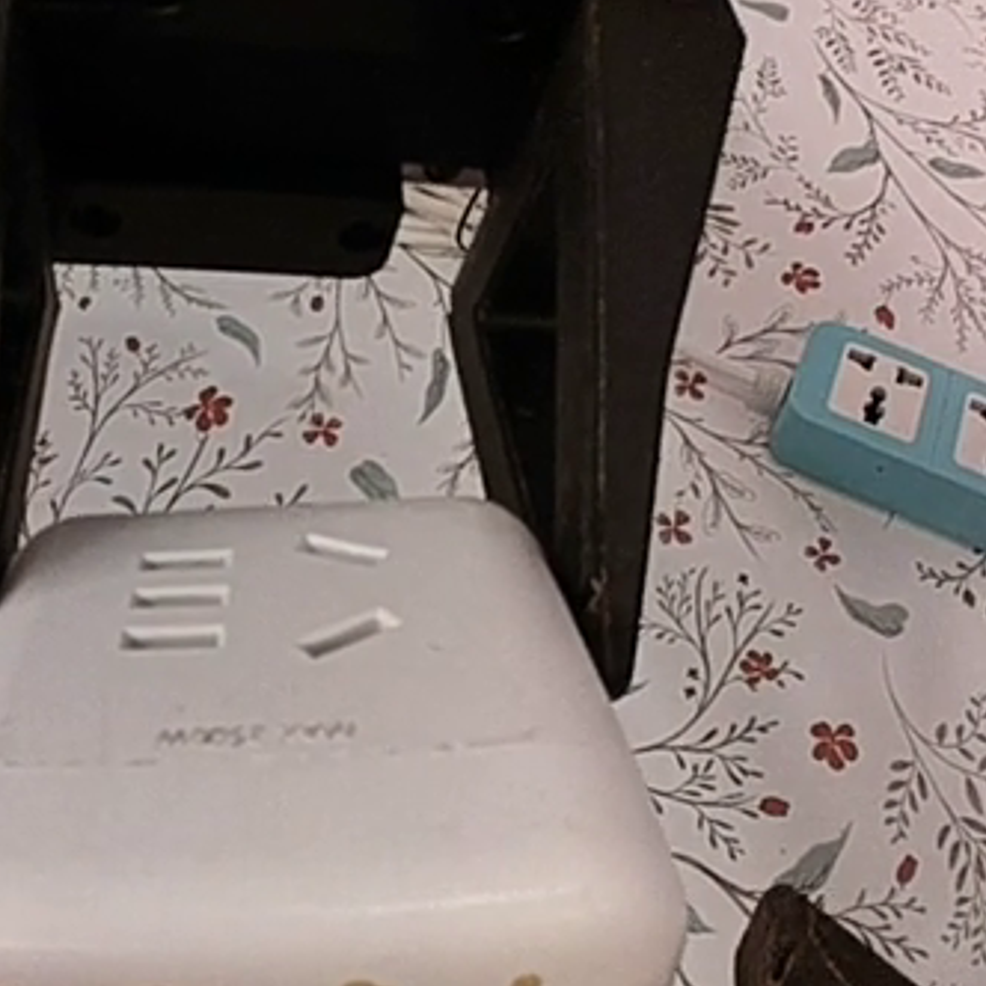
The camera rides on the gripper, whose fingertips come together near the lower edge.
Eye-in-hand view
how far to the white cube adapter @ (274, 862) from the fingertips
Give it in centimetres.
4.5 cm

